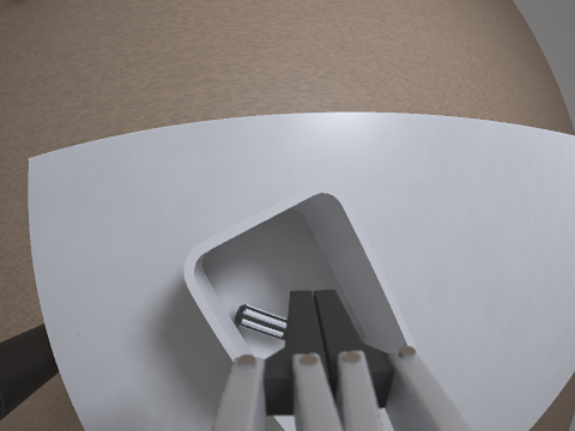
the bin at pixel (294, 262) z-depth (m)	0.273
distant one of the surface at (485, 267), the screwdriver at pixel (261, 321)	surface at (485, 267)
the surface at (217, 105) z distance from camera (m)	1.117
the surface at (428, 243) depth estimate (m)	0.320
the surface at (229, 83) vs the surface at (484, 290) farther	surface at (229, 83)
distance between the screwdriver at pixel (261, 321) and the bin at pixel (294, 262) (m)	0.067
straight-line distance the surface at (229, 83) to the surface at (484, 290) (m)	1.207
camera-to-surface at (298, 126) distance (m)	0.294
